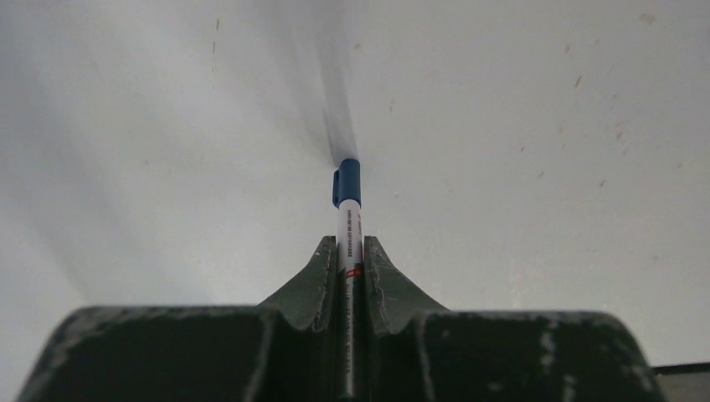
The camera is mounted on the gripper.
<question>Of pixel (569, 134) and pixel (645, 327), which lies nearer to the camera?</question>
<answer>pixel (569, 134)</answer>
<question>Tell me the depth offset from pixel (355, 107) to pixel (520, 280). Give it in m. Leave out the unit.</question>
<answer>0.044</answer>
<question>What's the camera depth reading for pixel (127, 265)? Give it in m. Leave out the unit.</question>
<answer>0.251</answer>
